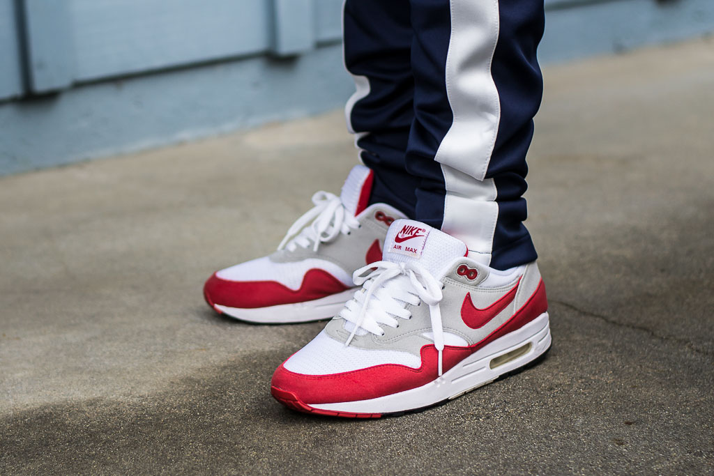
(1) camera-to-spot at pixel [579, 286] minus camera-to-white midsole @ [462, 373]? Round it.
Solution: 24 centimeters
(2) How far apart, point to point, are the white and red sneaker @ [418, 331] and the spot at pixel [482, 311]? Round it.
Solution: 6 centimeters
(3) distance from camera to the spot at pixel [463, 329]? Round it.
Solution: 109 centimeters
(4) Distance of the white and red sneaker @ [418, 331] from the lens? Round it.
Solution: 108 centimeters
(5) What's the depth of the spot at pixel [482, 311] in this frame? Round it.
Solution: 109 centimeters
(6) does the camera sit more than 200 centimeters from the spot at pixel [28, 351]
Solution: nope
